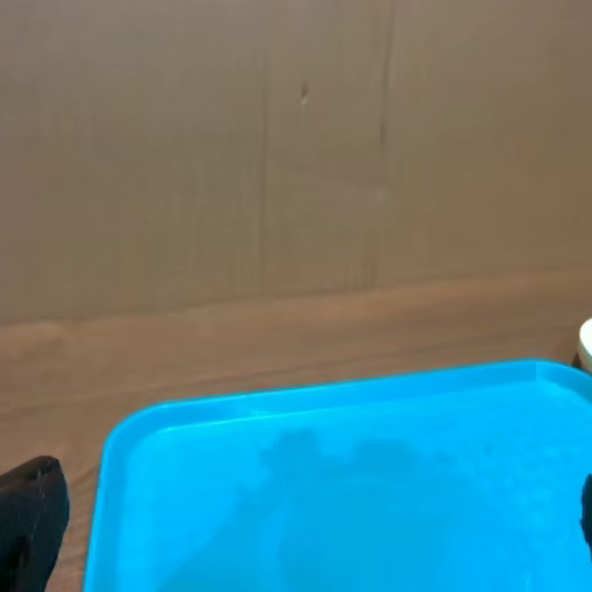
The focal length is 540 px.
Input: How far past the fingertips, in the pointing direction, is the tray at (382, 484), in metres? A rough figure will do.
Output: Close to 0.20 metres.
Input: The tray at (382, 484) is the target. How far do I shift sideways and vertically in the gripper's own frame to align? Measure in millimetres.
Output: Move 37 millimetres to the right and 205 millimetres down.
